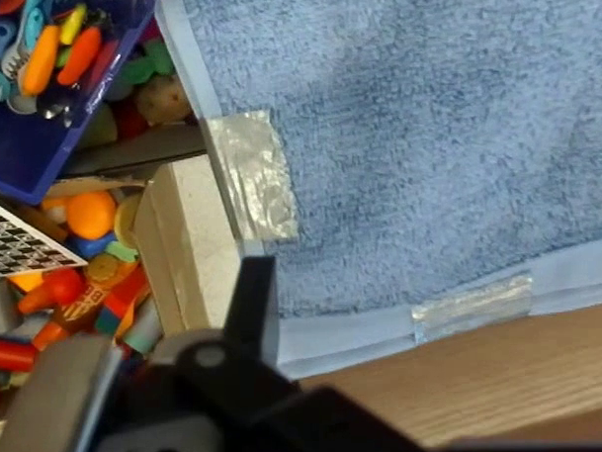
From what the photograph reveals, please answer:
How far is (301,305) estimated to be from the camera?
25.7cm

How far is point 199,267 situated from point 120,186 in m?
0.135

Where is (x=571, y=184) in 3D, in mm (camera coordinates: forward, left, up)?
(250, -96, 15)

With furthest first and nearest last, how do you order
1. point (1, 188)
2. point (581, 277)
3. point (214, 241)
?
point (214, 241) > point (1, 188) > point (581, 277)

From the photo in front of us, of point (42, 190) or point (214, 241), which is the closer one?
point (42, 190)

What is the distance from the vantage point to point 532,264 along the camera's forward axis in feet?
0.848

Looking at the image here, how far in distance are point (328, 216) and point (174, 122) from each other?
1.914 feet

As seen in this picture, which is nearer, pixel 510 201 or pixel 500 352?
pixel 510 201

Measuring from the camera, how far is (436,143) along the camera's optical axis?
0.238 meters

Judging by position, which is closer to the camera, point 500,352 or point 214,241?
point 500,352

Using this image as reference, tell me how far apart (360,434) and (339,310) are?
0.170 metres

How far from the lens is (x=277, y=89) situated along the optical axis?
0.236 metres

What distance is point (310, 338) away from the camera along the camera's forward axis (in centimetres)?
26.3

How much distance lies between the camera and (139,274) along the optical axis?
2.929 ft

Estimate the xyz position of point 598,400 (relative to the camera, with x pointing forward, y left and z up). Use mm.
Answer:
(314, -131, -77)

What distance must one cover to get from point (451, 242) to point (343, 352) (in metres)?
0.057

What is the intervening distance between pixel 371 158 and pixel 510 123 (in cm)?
4.8

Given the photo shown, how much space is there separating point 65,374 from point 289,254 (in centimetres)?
14.6

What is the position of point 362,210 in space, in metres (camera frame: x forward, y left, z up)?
(0.246, -0.021, 0.005)

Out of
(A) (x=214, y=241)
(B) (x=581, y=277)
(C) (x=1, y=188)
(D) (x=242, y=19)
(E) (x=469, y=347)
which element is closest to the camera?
(D) (x=242, y=19)

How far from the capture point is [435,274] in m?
0.256

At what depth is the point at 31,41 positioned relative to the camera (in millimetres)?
690

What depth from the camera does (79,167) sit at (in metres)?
0.760
